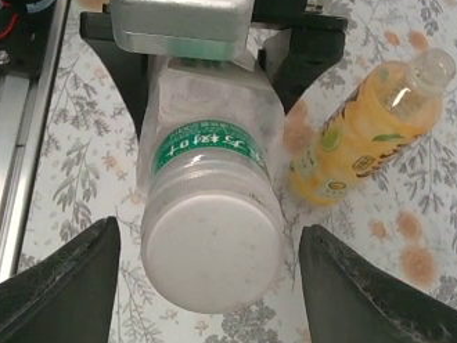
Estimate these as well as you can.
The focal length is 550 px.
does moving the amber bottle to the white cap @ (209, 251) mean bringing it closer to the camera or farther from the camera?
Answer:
closer
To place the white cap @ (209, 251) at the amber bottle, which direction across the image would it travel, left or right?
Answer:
right
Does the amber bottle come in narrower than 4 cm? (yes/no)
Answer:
no
